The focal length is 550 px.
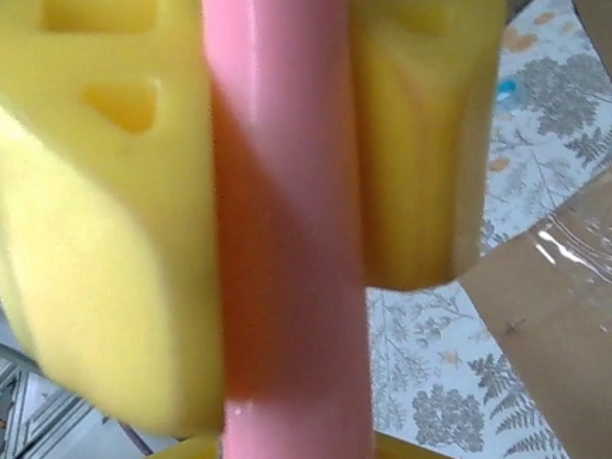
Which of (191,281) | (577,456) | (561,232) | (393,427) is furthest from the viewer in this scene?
(393,427)

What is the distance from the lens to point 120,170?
0.132 ft

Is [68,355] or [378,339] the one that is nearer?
[68,355]

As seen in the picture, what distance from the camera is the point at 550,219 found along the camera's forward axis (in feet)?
0.939

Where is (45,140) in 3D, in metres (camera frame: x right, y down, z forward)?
(-0.019, -0.007, 0.040)

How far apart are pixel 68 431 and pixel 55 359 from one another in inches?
36.63

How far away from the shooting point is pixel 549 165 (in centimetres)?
53.1

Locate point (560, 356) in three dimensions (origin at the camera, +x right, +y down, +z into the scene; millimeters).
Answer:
(111, 56, 243)

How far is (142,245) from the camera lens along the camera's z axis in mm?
40

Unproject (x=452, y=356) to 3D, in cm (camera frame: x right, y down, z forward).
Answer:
(12.6, 10.9, 47.7)

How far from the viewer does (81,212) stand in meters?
0.041

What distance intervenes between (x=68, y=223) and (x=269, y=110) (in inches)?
0.70

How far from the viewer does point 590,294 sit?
251 millimetres

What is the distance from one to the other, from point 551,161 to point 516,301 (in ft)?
1.000

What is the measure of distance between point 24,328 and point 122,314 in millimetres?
15

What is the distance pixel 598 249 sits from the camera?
261mm

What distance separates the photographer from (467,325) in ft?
1.594

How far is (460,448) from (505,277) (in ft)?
0.656

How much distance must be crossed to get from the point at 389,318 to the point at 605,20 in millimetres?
313

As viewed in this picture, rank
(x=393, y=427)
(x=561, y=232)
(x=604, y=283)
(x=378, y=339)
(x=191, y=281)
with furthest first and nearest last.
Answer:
(x=378, y=339)
(x=393, y=427)
(x=561, y=232)
(x=604, y=283)
(x=191, y=281)

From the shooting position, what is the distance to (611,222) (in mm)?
264

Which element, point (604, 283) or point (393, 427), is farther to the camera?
point (393, 427)

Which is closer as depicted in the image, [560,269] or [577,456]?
[577,456]
